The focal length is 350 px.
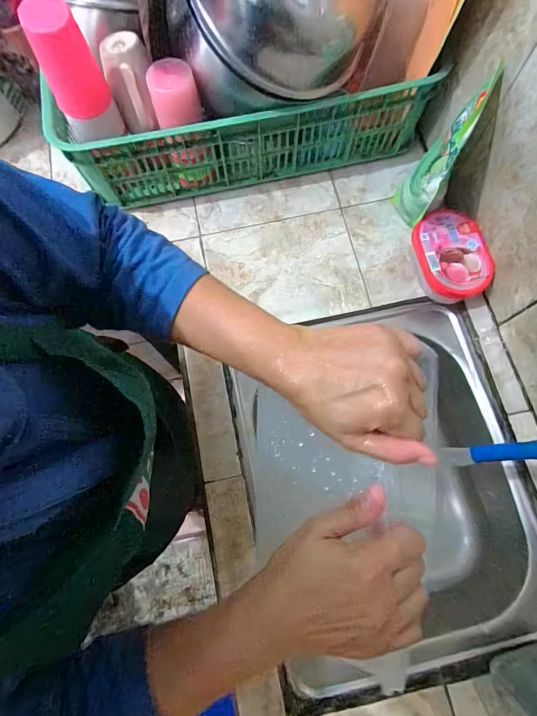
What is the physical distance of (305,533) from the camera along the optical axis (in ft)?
0.847

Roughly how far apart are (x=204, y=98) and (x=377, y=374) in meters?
0.506

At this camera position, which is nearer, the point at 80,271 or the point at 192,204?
the point at 80,271

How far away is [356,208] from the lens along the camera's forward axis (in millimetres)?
616

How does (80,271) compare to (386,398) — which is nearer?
(386,398)

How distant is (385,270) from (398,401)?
409 millimetres

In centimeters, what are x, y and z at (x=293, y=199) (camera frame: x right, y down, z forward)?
(4.5, -27.9, 61.8)

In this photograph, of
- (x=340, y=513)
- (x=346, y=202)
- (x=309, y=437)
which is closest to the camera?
(x=340, y=513)

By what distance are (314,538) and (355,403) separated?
105 mm

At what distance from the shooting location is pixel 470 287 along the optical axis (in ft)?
1.686

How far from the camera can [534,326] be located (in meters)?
0.473

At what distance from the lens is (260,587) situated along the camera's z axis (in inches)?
9.88

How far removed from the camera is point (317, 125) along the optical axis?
54.0 centimetres

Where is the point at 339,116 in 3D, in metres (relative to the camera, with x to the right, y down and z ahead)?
(0.108, -0.364, 0.530)

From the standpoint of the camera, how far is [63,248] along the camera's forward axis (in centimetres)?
26.0

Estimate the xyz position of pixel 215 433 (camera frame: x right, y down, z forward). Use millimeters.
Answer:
(-79, 112, 521)

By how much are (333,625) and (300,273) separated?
0.476 m

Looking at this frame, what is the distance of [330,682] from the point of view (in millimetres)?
443

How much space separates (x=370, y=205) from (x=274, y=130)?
0.206 metres

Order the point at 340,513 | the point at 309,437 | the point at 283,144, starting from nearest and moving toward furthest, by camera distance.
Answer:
the point at 340,513 → the point at 309,437 → the point at 283,144

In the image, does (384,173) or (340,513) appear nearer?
(340,513)

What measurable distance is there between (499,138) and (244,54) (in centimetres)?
35.6

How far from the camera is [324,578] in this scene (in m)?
0.235
